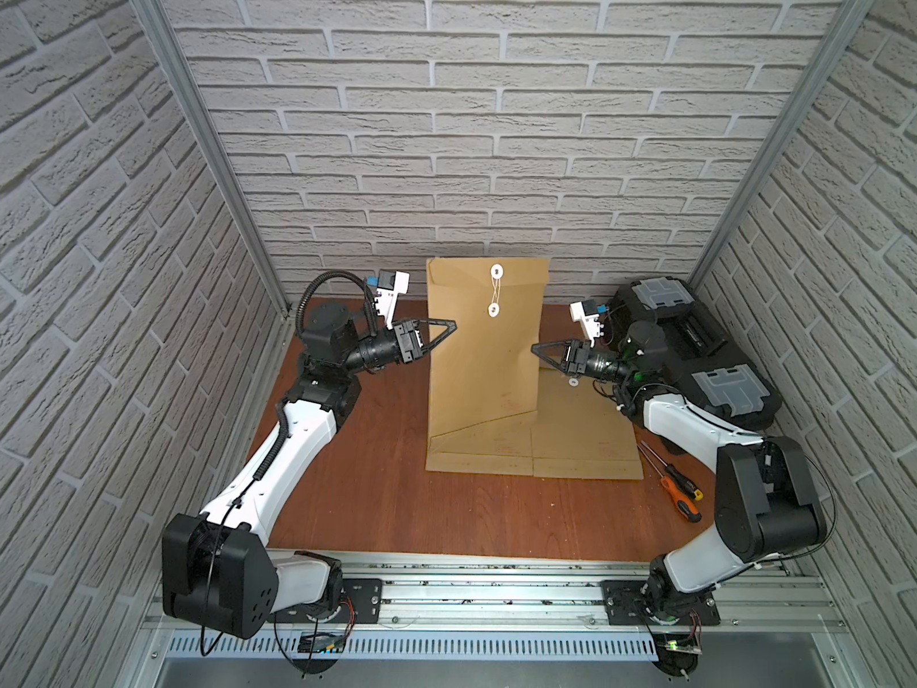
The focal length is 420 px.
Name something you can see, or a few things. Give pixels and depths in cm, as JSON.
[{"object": "aluminium rail frame", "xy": [421, 619], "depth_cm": 74.2}, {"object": "black yellow handled screwdriver", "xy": [671, 469], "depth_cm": 91.0}, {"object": "orange handled screwdriver", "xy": [691, 513], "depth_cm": 84.1}]
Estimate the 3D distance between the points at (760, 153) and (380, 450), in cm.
106.5
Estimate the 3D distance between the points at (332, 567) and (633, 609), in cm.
53.5
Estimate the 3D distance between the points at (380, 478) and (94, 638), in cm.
50.0
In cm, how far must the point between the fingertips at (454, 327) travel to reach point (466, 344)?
3.5
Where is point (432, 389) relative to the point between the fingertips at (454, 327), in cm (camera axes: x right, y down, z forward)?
-3.6, 10.1, 1.3
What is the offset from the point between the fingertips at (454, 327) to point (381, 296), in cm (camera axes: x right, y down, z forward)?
-11.2, -4.7, -3.3
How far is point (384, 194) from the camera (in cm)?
99.7
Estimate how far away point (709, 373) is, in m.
0.87
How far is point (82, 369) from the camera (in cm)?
59.9
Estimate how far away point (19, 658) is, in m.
0.52
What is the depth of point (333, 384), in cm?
58.2
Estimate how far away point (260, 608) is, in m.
0.43
